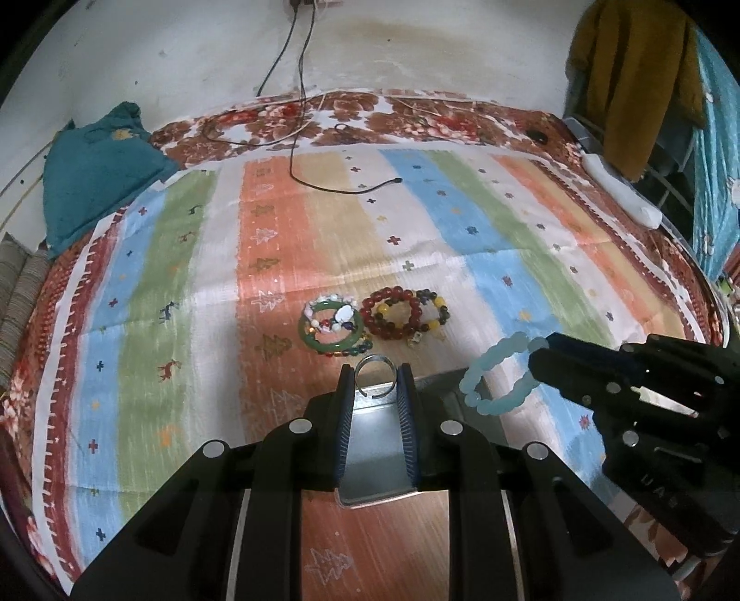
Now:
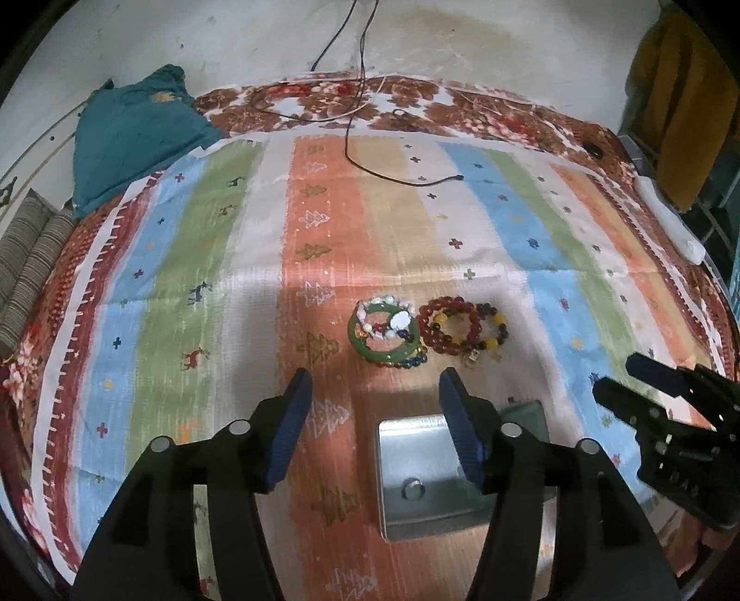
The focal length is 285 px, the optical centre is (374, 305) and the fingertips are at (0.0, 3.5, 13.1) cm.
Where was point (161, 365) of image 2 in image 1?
[141, 381]
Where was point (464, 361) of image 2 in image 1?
[408, 343]
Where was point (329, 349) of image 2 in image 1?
[283, 346]
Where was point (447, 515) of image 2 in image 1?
[408, 487]
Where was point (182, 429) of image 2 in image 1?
[163, 434]
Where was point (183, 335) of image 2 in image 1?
[157, 351]
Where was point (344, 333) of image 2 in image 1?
[295, 331]
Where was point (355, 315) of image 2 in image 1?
[303, 314]
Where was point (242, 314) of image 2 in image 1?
[207, 325]
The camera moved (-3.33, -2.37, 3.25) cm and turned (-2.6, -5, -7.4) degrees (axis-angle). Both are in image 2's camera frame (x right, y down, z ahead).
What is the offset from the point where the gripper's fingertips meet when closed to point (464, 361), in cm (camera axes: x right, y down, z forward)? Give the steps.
In image 1: (408, 343)
Lens distortion: too large to triangulate
Depth ~ 29.0 cm
Right of the camera ~ 9.5 cm
Down from the camera ~ 6.0 cm
Offset = (right, down, depth) - fingertips = (9.5, 6.0, 29.0) - (0.0, 3.5, 13.1) = (9.5, 2.5, 15.9) cm
Between the fingers? no
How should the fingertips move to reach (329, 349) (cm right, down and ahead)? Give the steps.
In image 1: (283, 346)
Lens distortion: small
Without the rotation = (283, 346) rotated by (2.6, 5, 7.4) degrees = (306, 322)
Disparity in y = 322 - 349 = -27 px
Pixels from centre = 322 - 305 = 17 px
Depth = (focal length * move down - pixels from centre * move ahead) / disparity = (285 * (-2.37) - 17 * 3.25) / (-27) = (-675.45 - 55.25) / (-27) = -730.7 / (-27) = 27.1 cm
Right of the camera = (x - centre x) * depth / focal length = (329 - 374) * 27.1 / 285 = -4.3 cm
Down from the camera = (y - centre y) * depth / focal length = (349 - 305) * 27.1 / 285 = 4.2 cm
Offset = (right, down, depth) - fingertips = (-4.3, 4.2, 27.1) - (0.0, 3.5, 13.1) = (-4.3, 0.7, 14.0) cm
Between the fingers? no
